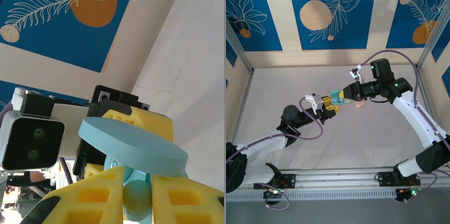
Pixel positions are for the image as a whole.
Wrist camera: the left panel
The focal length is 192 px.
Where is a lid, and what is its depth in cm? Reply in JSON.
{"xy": [132, 147], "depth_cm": 8.1}
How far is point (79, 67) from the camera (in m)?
0.697
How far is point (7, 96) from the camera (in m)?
0.654
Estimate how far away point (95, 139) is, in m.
0.089
